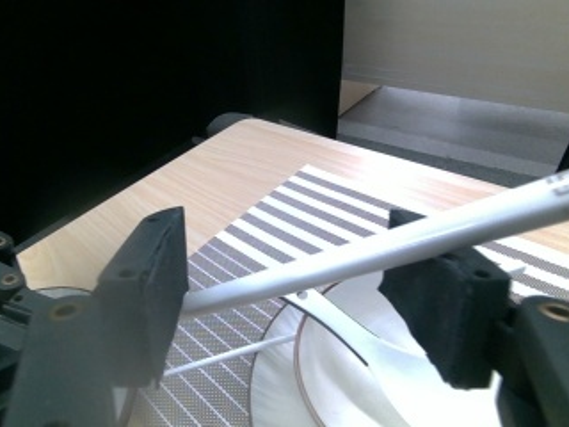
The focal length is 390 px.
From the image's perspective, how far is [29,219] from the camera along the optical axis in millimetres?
1199

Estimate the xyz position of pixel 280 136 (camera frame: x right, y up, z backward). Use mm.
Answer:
(-7, 106, -530)

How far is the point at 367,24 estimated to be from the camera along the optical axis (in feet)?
4.968

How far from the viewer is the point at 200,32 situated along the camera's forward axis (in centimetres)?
149.0

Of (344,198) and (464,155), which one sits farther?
(464,155)

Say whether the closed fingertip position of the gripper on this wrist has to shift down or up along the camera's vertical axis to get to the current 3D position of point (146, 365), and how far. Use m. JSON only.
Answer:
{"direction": "down", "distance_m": 0.025}

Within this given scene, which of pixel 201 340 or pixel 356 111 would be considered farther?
pixel 356 111

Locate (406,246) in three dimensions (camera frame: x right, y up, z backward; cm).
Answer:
(2.5, -0.7, -8.2)

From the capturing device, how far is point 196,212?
0.416 m

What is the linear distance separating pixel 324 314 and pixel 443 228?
140 millimetres

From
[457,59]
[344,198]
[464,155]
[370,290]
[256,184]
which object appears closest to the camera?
[370,290]

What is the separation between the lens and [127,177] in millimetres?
1456

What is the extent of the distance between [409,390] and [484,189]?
0.260 metres

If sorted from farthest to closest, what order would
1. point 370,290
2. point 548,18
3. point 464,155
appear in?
point 464,155
point 548,18
point 370,290

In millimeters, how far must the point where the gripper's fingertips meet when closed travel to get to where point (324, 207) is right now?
289

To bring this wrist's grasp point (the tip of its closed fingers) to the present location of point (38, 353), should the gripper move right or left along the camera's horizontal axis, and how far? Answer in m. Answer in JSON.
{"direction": "left", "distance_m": 0.038}

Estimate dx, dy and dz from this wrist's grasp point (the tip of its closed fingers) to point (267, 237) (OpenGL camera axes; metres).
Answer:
(-0.017, -0.017, -0.260)

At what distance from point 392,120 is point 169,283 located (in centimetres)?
192.7

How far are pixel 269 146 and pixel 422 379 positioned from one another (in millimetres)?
361

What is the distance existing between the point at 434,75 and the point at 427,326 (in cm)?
156.9

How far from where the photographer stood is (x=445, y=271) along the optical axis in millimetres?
81

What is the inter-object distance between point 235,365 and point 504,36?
139.6 cm

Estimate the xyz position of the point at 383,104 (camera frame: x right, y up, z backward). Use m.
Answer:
(0.501, 0.561, -2.022)

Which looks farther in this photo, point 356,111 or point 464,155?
point 356,111

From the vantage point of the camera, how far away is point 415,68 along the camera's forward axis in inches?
59.02

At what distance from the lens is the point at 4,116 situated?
104.9 cm

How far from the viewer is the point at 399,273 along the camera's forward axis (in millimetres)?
98
